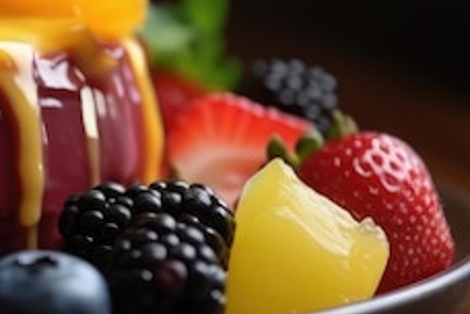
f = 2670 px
Q: distance from camera to the pineapple chunk at pixel [297, 250]? Roughly is fine. Write numbers in words.
A: Forty-two centimetres
